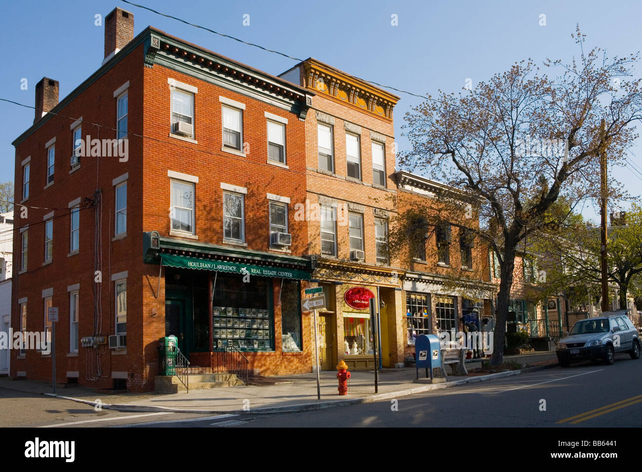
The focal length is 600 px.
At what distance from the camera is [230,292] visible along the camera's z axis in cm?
2108

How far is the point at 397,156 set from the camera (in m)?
24.5

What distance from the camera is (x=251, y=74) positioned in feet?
73.0

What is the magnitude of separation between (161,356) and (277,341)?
198 inches

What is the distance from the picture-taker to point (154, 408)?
573 inches

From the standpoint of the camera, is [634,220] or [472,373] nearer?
[472,373]

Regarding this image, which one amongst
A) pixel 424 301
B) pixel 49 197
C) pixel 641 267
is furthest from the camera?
pixel 641 267

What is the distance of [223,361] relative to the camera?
20.0 meters

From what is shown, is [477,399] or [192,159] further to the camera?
[192,159]

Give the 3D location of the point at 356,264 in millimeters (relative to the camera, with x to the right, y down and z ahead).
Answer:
(1476, 1207, 25047)

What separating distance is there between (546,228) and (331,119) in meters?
9.88

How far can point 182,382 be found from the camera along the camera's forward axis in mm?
17469

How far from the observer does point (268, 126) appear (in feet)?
76.4

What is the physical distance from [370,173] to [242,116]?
285 inches

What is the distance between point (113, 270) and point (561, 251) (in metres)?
21.0

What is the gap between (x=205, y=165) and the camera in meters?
20.7

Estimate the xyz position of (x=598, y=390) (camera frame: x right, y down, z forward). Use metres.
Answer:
(6.46, 3.60, 13.97)

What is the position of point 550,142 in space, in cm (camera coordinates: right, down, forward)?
(851, -345, 2219)

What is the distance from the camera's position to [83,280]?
21.4 m

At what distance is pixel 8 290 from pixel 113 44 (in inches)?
533

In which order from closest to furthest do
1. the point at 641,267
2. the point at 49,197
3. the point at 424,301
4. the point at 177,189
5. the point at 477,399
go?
the point at 477,399 → the point at 177,189 → the point at 49,197 → the point at 424,301 → the point at 641,267

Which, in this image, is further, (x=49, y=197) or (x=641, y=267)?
(x=641, y=267)

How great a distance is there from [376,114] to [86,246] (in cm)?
1422
